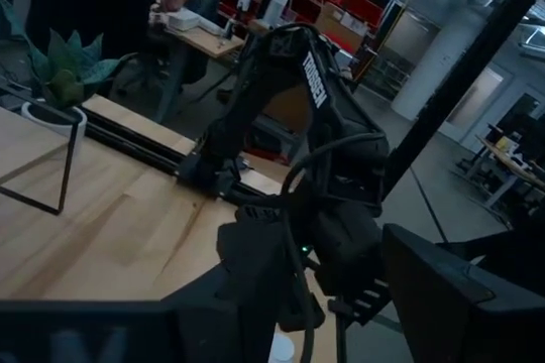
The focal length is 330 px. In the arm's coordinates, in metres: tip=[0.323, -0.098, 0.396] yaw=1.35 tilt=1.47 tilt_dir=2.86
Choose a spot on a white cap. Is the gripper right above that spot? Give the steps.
White cap: pixel (282, 342)
Where the gripper would land: below the image
Offset right in the image ≈ 0.125 m
Offset up in the image ≈ 0.212 m
Image right, in the arm's axes = (cos(yaw), sin(yaw)) = (cos(1.35), sin(1.35)) = (0.219, 0.976)
Image up, in the arm's axes = (-sin(yaw), cos(yaw)) = (-0.976, 0.219)
Move = offset right · image right + offset up · image up = 0.125 · (0.219, 0.976) + 0.212 · (-0.976, 0.219) = (-0.180, 0.168) m
New position = tip + move = (0.323, -0.098) + (-0.180, 0.168) = (0.143, 0.070) m
Distance to move = √((-0.180)² + 0.168²) = 0.246 m
Lined up (within 0.02 m)? 0.246 ≥ 0.02, so no
